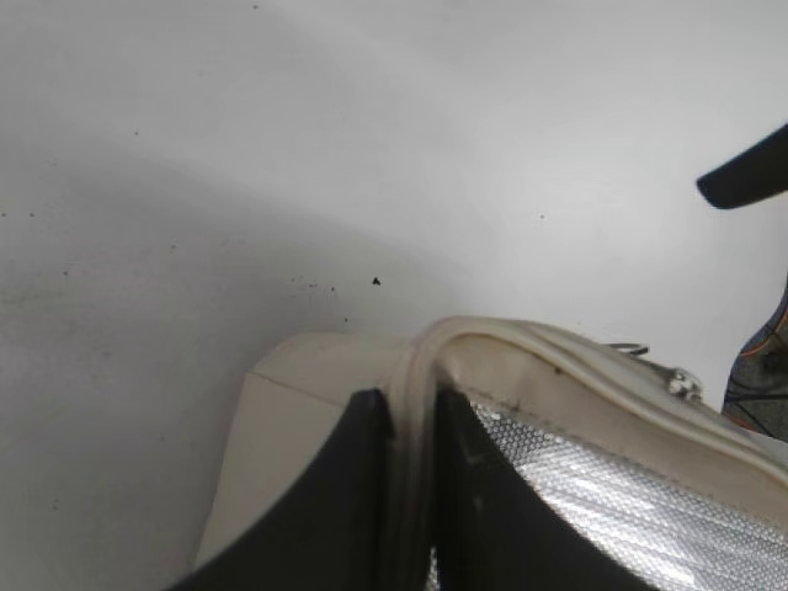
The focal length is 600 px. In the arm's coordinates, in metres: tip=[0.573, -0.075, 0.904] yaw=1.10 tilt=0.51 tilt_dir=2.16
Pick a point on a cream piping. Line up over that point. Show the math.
Cream piping: at (416, 413)
Spot straight below the gripper: (408, 454)
Error right in the image ~ -0.001 m
Error up in the image ~ 0.009 m
Image right, in the arm's axes = (cos(yaw), sin(yaw)) = (cos(1.10), sin(1.10)) = (0.454, 0.891)
Image up, in the arm's axes = (-sin(yaw), cos(yaw)) = (-0.891, 0.454)
Move = error right * image right + error up * image up = -0.001 * (0.454, 0.891) + 0.009 * (-0.891, 0.454) = (-0.008, 0.003) m
Target = tip + move = (0.573, -0.075) + (-0.008, 0.003) = (0.565, -0.072) m
Distance to move = sqrt((-0.008)**2 + 0.003**2) = 0.009 m
Lined up already (within 0.02 m)? 0.009 < 0.02, so yes
